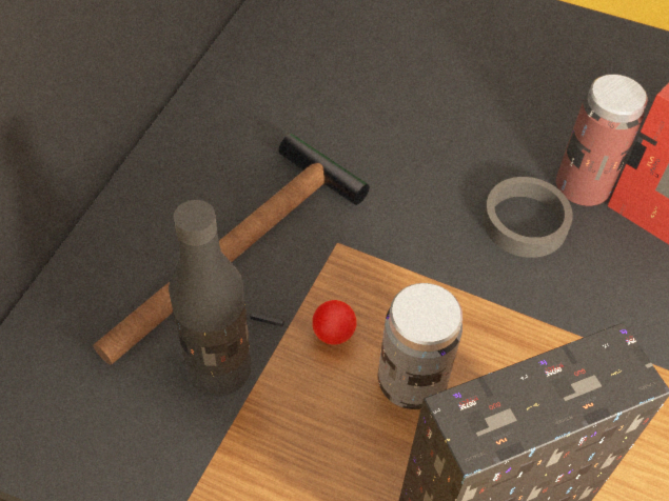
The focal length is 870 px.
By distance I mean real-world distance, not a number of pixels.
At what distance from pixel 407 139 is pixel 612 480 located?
445 millimetres

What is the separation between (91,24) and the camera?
2.751 ft

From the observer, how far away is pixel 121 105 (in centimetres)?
94.5

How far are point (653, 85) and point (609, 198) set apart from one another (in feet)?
0.684

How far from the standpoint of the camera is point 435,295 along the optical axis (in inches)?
29.00

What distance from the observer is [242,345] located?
30.20 inches

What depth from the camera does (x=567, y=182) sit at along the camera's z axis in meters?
0.942

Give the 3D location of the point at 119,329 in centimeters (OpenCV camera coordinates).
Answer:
(-20.0, 7.4, 82.0)

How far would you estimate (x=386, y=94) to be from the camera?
3.460 feet

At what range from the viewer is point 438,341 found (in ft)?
2.331

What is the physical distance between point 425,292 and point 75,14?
0.409 meters

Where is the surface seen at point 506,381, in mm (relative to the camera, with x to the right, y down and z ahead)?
(117, 89, 586)

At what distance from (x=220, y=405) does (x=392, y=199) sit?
0.302m

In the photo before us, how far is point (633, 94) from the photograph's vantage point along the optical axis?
0.857 metres

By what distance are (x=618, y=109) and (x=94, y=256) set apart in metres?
0.547

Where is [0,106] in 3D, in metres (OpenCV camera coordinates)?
(-0.282, -0.122, 0.750)

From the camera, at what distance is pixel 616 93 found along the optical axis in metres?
0.857

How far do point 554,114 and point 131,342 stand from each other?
1.858ft
